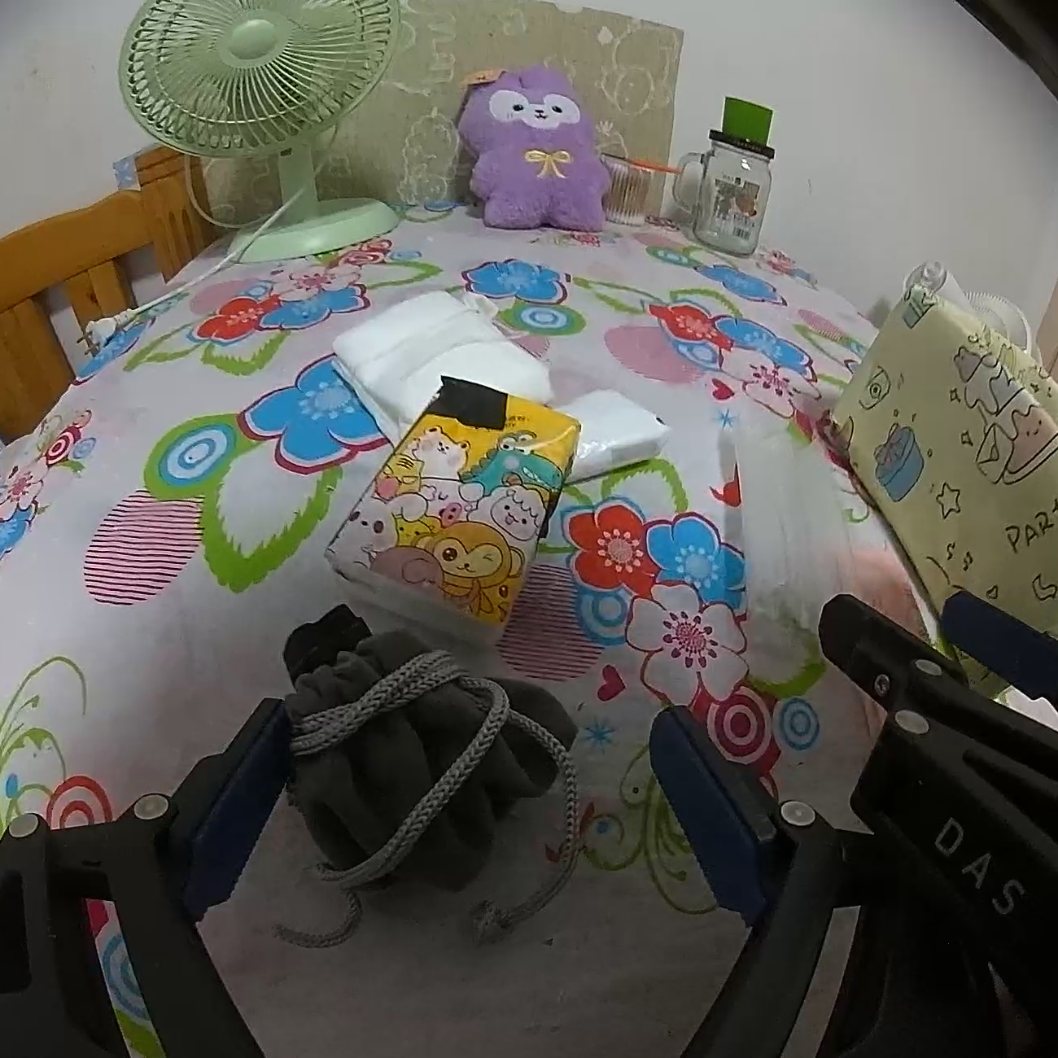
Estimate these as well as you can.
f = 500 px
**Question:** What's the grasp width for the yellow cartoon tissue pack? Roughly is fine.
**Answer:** approx. 2 in

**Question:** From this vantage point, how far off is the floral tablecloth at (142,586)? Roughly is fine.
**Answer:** approx. 6 in

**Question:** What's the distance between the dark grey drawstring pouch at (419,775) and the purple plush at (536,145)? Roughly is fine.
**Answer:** approx. 20 in

